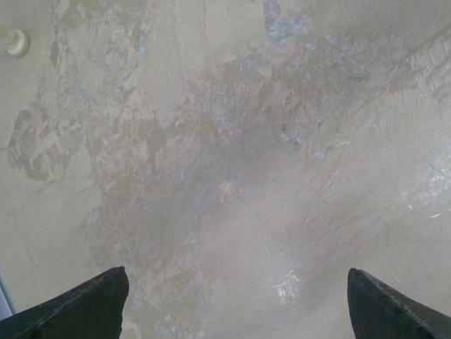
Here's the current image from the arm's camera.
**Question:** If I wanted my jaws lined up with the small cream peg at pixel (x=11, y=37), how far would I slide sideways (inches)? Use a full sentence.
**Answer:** The sideways correction needed to align the end effector with the small cream peg at pixel (x=11, y=37) is 8.6 inches to the left.

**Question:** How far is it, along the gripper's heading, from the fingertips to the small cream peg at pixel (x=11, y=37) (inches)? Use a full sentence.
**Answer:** Measured along the approach axis, the fingertips are short of the small cream peg at pixel (x=11, y=37) by 10.8 inches.

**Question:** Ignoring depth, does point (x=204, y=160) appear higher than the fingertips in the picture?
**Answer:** Yes.

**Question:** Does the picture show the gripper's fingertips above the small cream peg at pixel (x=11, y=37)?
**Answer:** No.

